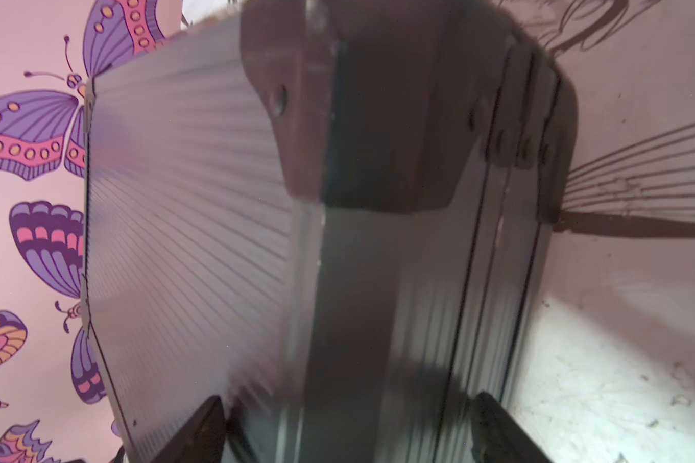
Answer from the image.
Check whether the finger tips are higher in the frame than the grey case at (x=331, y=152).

No.

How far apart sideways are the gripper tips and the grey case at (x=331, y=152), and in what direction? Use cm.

Approximately 0.3 cm left.

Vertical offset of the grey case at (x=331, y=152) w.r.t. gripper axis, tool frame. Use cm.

Jog 7.1 cm up.

